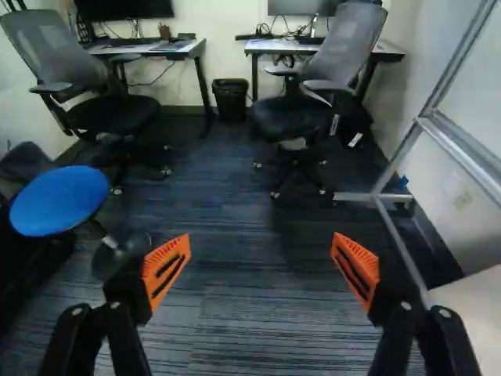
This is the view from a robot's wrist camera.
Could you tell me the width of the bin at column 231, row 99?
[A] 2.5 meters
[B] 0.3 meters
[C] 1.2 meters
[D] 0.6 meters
[B] 0.3 meters
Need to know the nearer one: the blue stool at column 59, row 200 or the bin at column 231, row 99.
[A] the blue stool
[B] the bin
[A] the blue stool
